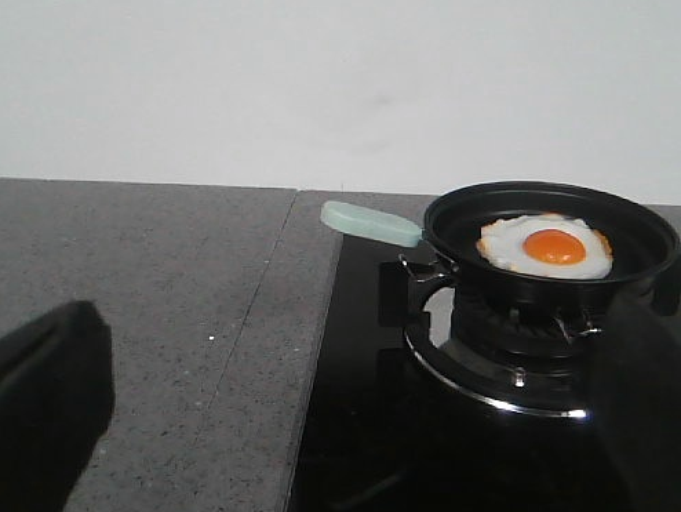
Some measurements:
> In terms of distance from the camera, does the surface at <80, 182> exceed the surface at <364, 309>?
Yep.
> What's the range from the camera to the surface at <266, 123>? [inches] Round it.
Roughly 28 in.
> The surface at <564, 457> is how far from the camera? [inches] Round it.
Its depth is about 15 in.
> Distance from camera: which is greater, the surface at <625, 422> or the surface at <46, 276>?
the surface at <46, 276>
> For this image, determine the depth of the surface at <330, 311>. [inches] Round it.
Approximately 21 in.
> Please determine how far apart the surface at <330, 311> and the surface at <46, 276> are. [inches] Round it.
About 9 in, straight-line.
